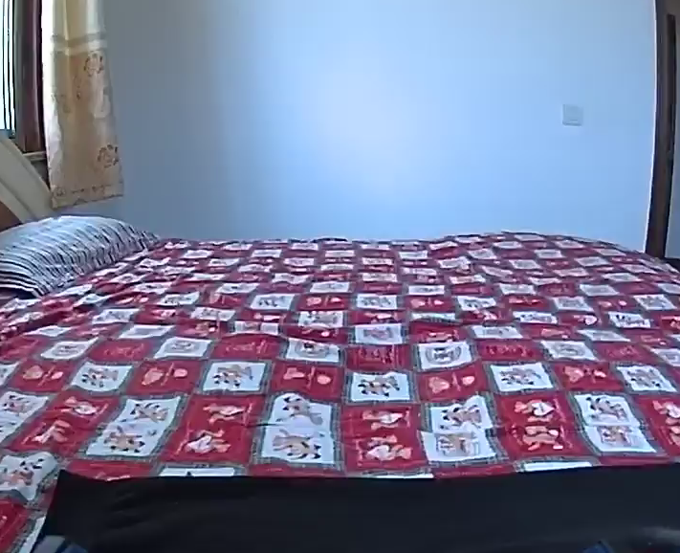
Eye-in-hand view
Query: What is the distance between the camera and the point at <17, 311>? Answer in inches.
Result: About 41.4 inches.
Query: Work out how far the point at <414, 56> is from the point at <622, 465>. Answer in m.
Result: Looks like 2.211 metres.
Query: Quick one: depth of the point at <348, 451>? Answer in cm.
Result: 59.3 centimetres, roughly.
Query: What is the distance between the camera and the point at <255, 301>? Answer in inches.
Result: I'd say 43.3 inches.
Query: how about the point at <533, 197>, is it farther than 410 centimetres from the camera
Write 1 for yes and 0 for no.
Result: 0
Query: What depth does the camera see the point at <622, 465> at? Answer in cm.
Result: Maybe 53.0 centimetres.
